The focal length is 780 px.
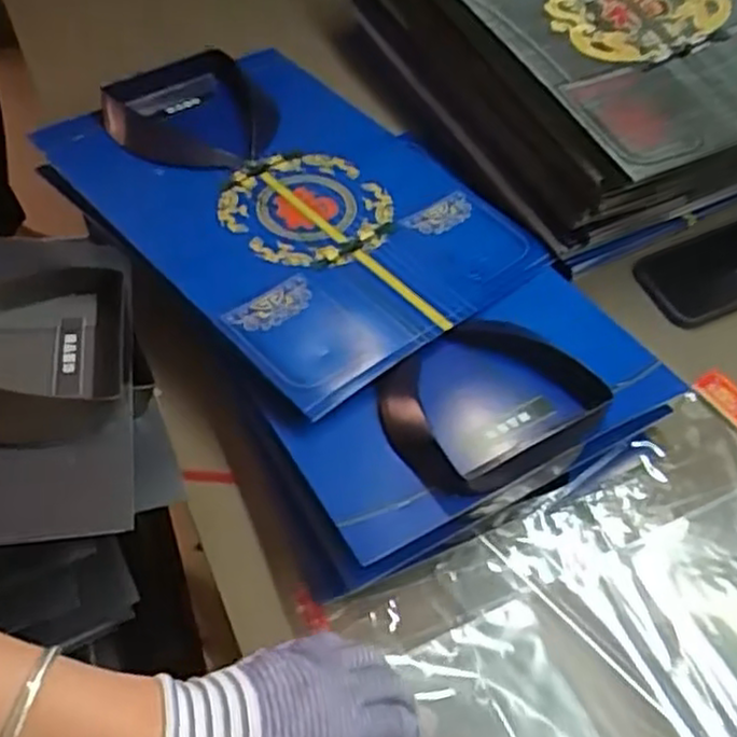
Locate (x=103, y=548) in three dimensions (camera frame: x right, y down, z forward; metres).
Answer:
(-0.172, 0.117, 0.508)

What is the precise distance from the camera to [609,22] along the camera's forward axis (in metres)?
0.687

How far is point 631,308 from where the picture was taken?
0.734 metres

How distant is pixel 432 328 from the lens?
61.4 cm

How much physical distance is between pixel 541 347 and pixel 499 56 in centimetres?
26.9

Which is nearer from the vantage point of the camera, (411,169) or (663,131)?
(663,131)

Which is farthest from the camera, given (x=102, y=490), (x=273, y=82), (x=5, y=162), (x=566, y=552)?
(x=5, y=162)

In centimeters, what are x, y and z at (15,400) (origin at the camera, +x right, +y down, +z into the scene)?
(-21.7, 2.0, 48.2)

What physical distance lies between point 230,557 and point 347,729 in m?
0.218

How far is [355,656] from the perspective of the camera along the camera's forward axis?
17.05 inches

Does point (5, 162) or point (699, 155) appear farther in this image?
point (5, 162)

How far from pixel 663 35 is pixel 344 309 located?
14.80 inches

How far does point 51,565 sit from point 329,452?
191 mm

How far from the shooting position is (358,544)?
49.5 centimetres

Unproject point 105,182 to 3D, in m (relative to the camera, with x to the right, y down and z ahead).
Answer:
(-0.231, -0.163, 0.685)

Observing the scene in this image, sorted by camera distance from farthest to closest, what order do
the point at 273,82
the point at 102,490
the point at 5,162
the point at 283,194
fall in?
the point at 5,162
the point at 273,82
the point at 283,194
the point at 102,490

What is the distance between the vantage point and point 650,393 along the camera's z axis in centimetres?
58.3

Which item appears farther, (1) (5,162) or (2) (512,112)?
(1) (5,162)

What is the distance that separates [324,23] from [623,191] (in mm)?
505

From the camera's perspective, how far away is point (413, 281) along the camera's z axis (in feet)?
2.100

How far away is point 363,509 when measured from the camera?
0.515 metres

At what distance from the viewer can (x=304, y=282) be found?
2.057 ft

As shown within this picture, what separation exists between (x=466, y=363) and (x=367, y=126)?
1.037 ft
